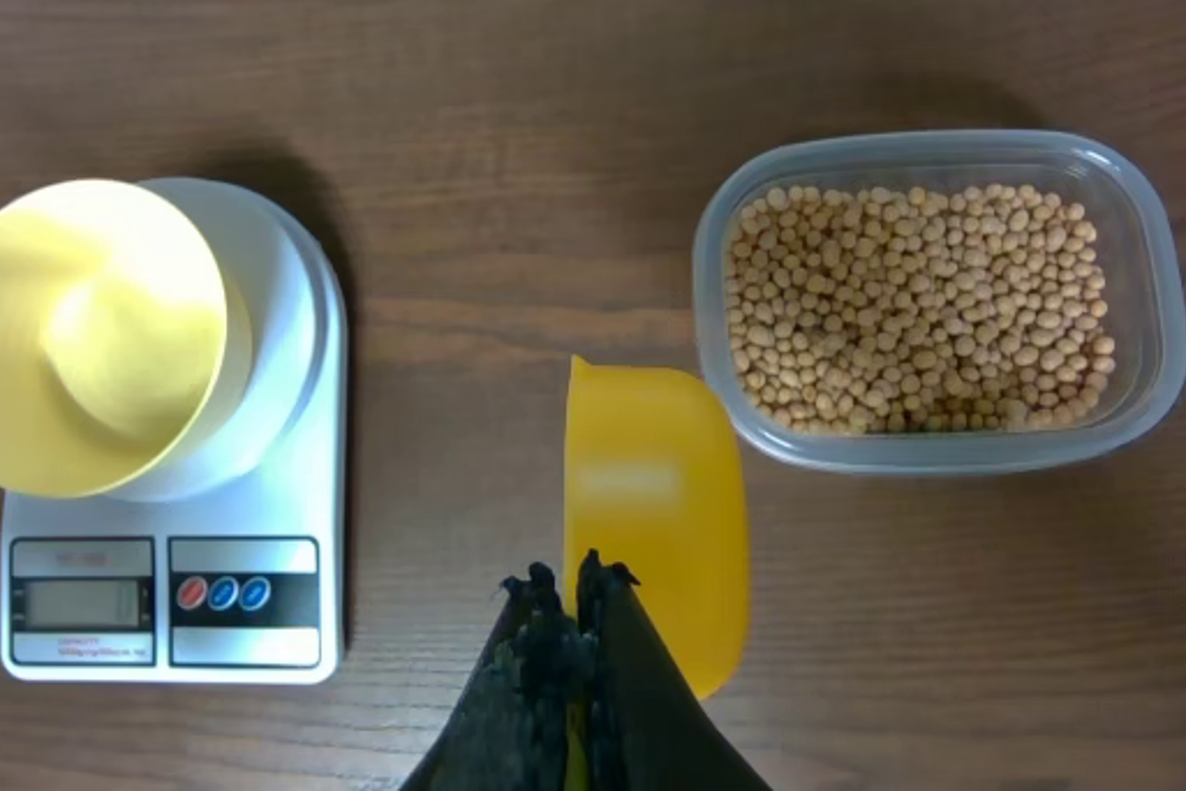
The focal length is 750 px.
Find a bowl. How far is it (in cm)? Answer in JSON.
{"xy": [944, 163], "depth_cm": 27.4}
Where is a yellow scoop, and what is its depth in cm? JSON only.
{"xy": [653, 500], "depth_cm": 11.3}
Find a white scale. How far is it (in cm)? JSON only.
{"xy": [174, 572], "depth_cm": 32.0}
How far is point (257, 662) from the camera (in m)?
0.32
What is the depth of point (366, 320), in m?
0.35
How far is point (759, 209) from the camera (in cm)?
27.8
